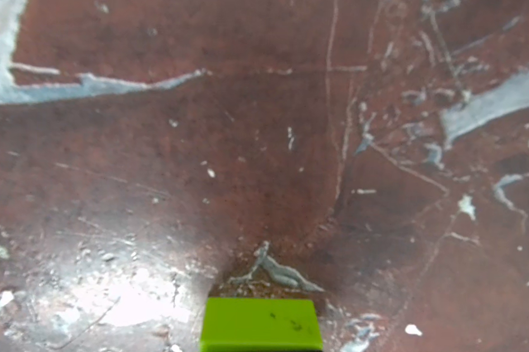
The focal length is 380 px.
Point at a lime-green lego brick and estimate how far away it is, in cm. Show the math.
Pixel: (246, 326)
Edge pixels: (203, 326), (317, 322)
Span in pixels = √((317 - 203)² + (326 - 322)²) = 114 px
Actual span ≈ 3.0 cm
Distance from the camera = focal length × actual span / span in pixels = 380 × 3.0 / 114 = 10.0 cm
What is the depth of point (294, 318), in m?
0.10
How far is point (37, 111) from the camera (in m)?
0.09
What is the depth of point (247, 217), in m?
0.10
